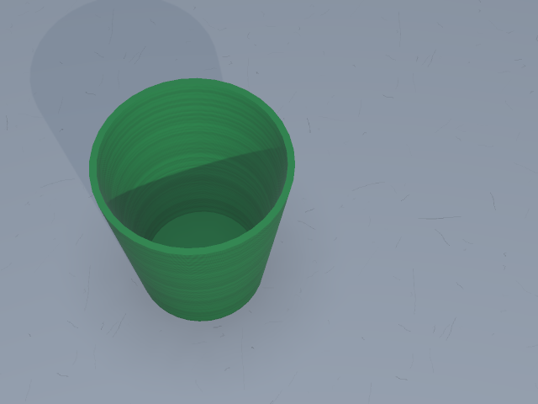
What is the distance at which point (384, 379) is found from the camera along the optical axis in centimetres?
54.3

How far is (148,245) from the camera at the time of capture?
1.540 ft

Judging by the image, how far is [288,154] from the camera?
1.608ft

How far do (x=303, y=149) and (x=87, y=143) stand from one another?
11.0cm

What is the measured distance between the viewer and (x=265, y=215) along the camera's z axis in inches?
21.37

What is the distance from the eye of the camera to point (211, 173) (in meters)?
0.556

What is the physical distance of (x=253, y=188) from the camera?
54.6 cm

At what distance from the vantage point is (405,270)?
56.9cm

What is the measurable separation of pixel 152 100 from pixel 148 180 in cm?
4.9

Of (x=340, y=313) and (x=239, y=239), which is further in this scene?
(x=340, y=313)

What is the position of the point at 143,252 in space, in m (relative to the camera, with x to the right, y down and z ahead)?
(-0.051, 0.021, 0.480)

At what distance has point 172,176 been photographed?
55.3 cm

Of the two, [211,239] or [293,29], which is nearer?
[211,239]

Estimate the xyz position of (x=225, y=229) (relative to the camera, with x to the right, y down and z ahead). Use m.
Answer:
(-0.021, 0.013, 0.575)

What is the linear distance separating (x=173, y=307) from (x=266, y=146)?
8.8 cm

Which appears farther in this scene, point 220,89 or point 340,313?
point 340,313

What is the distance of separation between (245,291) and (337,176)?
89mm
